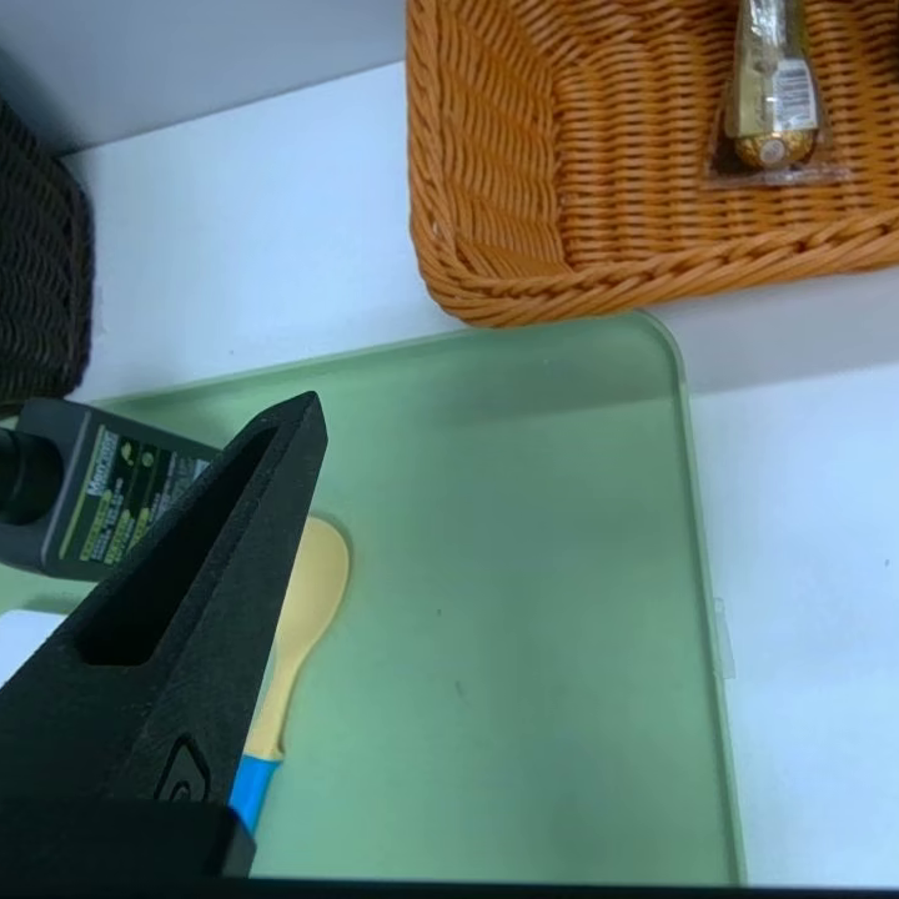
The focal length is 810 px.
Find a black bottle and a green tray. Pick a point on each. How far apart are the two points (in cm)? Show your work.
Black bottle: pixel (68, 482), depth ≈ 28.5 cm
Green tray: pixel (511, 751), depth ≈ 32.5 cm
Offset in the image plane ≈ 18.9 cm
Depth offset = 32.5 - 28.5 = 4.0 cm
Total distance = √(offset in the image plane² + depth offset²) = √(18.9² + 4.0²) = 19.3 cm
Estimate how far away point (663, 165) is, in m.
0.355
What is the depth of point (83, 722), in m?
0.066
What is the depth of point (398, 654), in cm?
34.7
